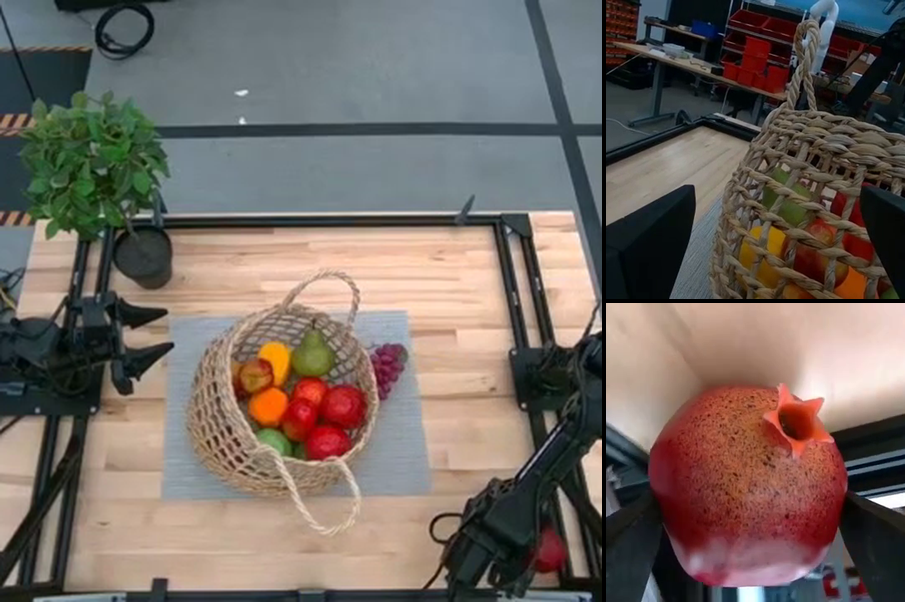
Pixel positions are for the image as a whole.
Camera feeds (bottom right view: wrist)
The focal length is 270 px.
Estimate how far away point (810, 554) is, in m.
0.090
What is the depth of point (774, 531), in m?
0.084
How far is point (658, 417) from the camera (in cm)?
13.0
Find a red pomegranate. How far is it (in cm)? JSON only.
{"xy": [746, 476], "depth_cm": 8.2}
